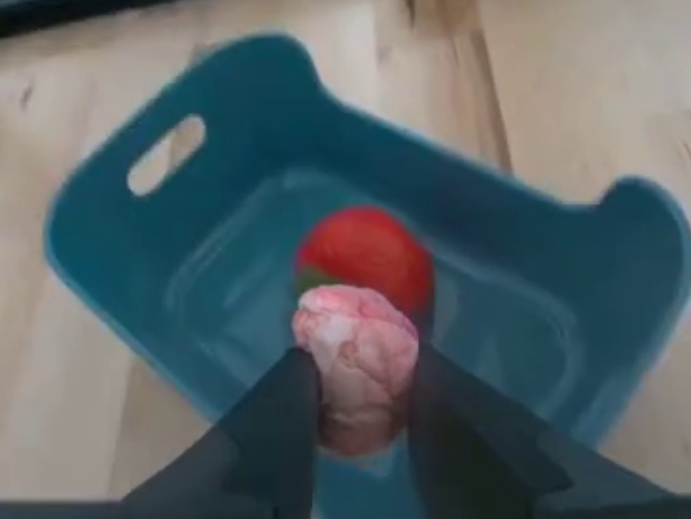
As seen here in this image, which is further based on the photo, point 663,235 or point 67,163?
point 67,163

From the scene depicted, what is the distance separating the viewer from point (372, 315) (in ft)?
0.364

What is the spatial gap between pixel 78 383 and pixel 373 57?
0.591ft

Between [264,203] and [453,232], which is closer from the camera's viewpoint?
[453,232]

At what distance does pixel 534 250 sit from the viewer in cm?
18.4

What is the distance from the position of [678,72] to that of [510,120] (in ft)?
0.207

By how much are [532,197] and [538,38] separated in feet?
0.381

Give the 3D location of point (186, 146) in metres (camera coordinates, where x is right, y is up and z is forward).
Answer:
(-0.070, 0.049, 0.265)

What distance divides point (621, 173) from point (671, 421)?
0.086 m

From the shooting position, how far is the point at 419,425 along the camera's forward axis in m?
0.093

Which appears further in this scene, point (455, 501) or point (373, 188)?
point (373, 188)

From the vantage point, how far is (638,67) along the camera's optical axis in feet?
0.786

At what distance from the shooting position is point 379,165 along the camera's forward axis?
0.690 feet

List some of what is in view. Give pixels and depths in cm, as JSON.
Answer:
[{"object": "tupperware", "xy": [180, 241], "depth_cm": 21.7}]

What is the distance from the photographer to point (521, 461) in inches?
2.63

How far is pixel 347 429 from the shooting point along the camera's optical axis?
0.103m

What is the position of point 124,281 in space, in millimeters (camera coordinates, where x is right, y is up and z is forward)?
(-72, -7, 195)

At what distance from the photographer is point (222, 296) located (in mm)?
216
